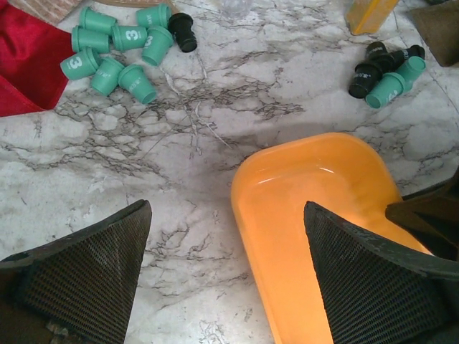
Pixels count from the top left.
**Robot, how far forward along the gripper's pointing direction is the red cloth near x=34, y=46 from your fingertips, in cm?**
28.4 centimetres.

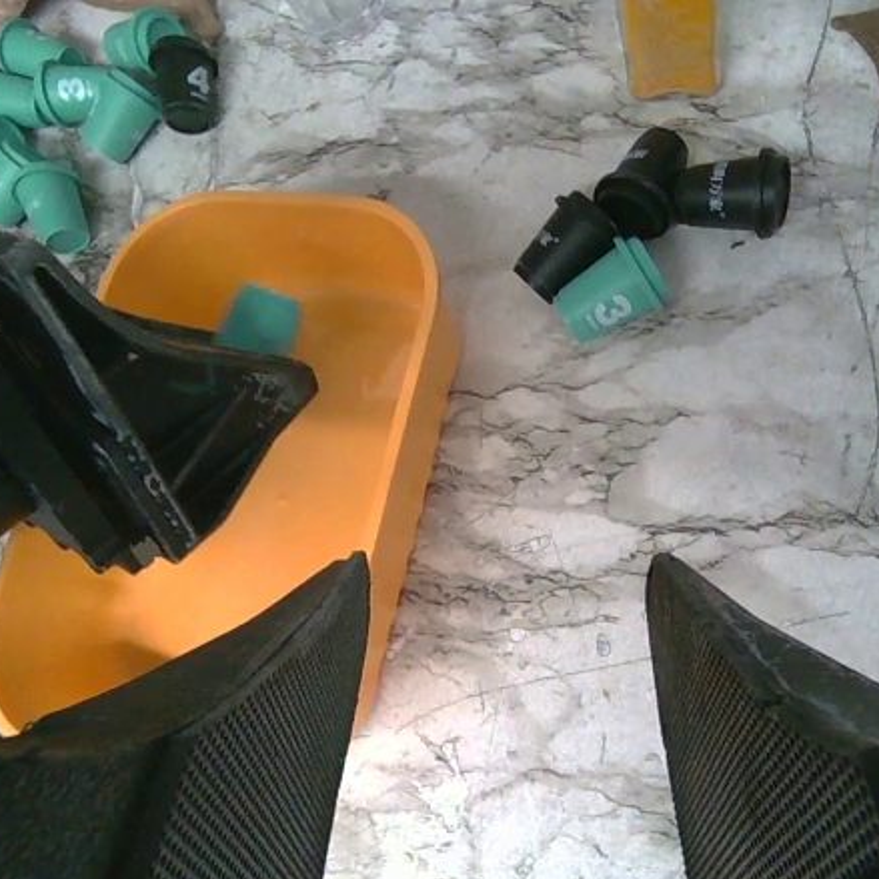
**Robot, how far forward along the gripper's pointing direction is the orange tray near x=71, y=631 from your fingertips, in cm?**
9.2 centimetres.

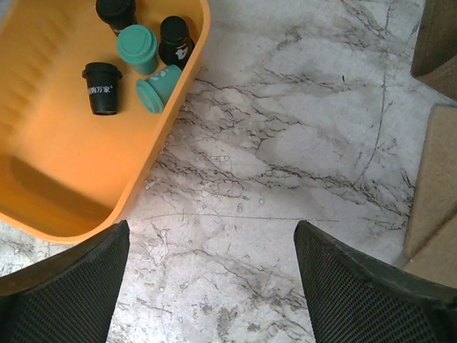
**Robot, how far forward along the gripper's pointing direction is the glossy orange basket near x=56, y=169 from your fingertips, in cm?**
13.5 centimetres.

